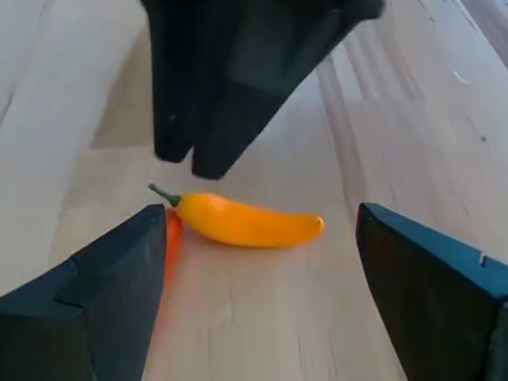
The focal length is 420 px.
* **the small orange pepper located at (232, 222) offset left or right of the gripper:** 10 mm to the left.
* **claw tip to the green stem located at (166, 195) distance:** 77 mm.
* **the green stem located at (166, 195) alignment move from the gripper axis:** 37 mm to the left; 24 mm down.
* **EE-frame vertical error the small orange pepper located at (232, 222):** 25 mm down.
